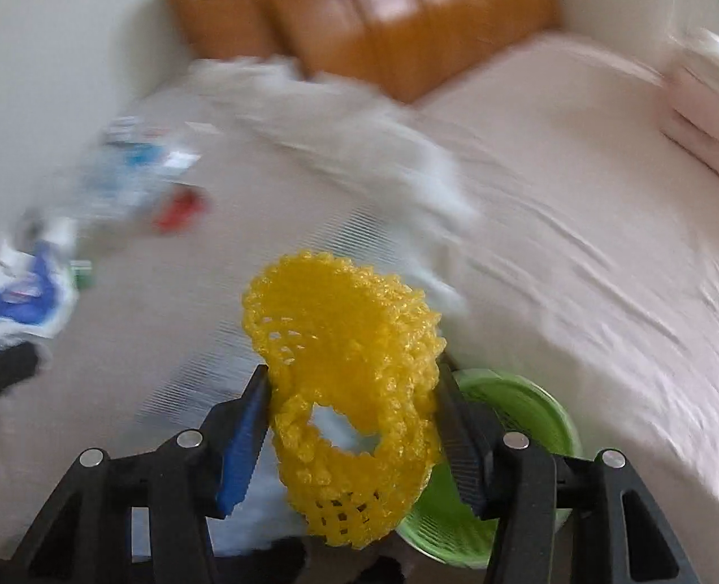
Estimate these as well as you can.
Q1. What distance is the spot at column 450, row 332 from the camera at?
A1. From where the picture was taken, the spot at column 450, row 332 is about 555 millimetres away.

Q2. Would the spot at column 375, row 7 be more than 1000 millimetres from the camera in this shot?
A2. no

Q3. What's the additional depth of the spot at column 166, row 31 compared with the spot at column 133, row 329?
A3. Behind the spot at column 133, row 329, at a greater camera distance, sits the spot at column 166, row 31, by 223 millimetres.

Q4. Work out how far the spot at column 104, row 98 is from the spot at column 375, row 7.
A4. Measured in 3D, the distance from the spot at column 104, row 98 to the spot at column 375, row 7 is 579 millimetres.

Q5. How far does the spot at column 451, row 202 lie from the point of view of this shot?
A5. The depth of the spot at column 451, row 202 is 258 millimetres.

